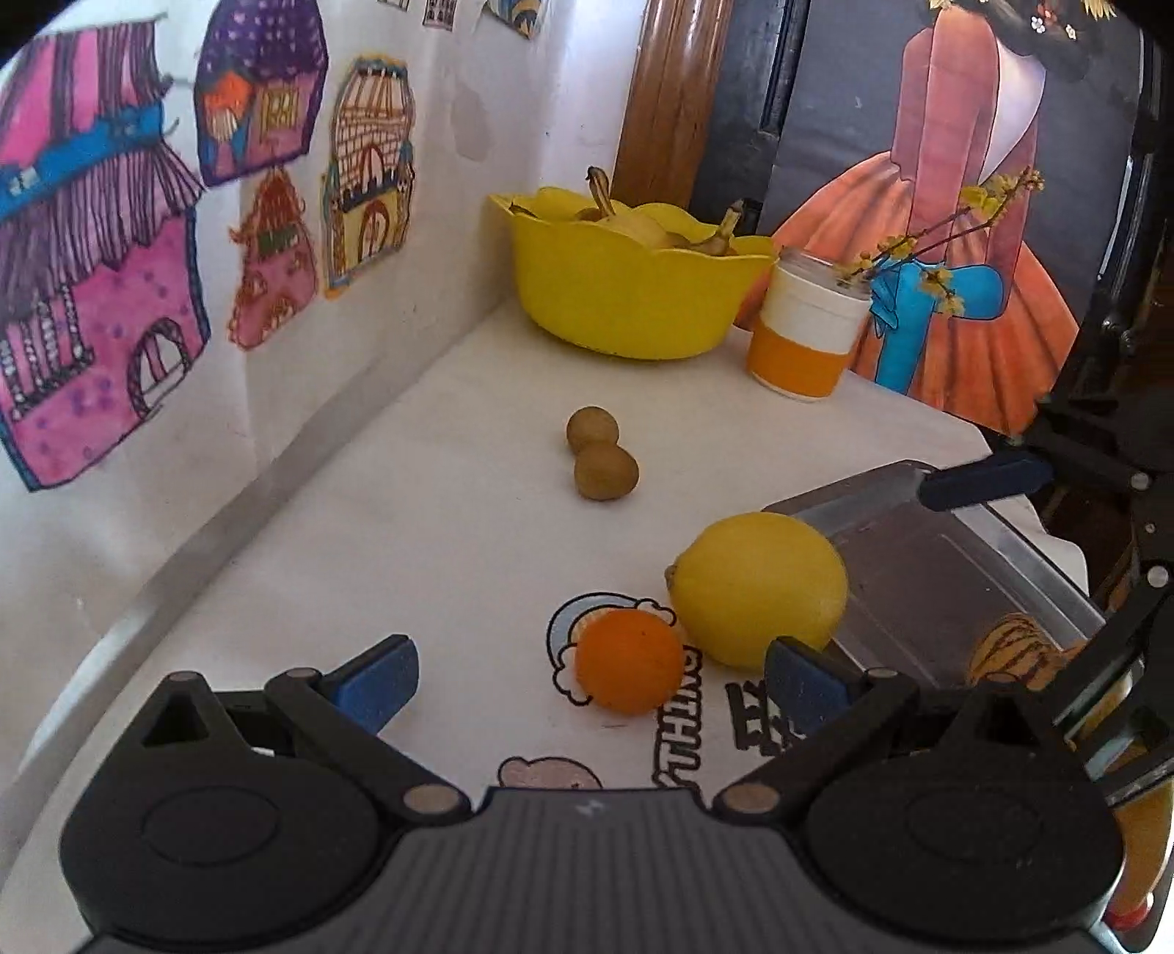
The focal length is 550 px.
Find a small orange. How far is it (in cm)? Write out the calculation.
Position in the image: (629, 657)
Edges: (576, 641), (681, 680)
Apparent span = sqrt((681 - 576)^2 + (680 - 641)^2) = 112 px
Actual span: about 3.4 cm
Distance = focal length * actual span / apparent span = 550 * 3.4 / 112 = 16.7 cm
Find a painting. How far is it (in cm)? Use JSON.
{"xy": [246, 104], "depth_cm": 9.9}
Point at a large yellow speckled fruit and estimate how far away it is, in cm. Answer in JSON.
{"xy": [760, 577], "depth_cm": 15.9}
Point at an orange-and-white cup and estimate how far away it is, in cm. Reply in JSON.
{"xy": [808, 323], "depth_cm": 35.2}
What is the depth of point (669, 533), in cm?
23.8
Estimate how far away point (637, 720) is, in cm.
16.1
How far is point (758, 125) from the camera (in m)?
0.543
